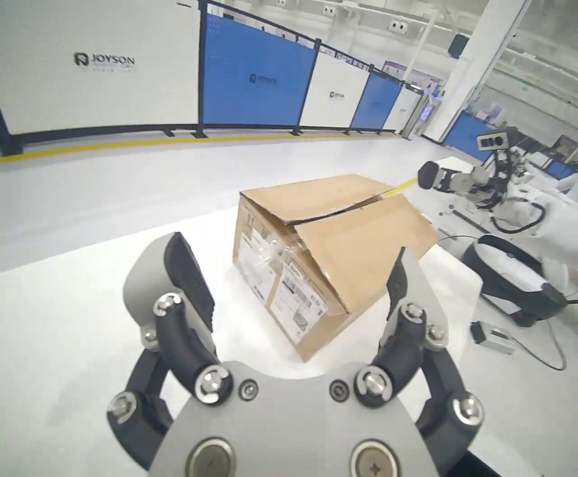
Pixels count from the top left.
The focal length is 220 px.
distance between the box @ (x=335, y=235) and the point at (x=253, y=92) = 2.8 m
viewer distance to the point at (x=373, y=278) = 0.3 m
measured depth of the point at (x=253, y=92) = 2.5 m
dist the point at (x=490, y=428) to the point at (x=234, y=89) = 3.3 m
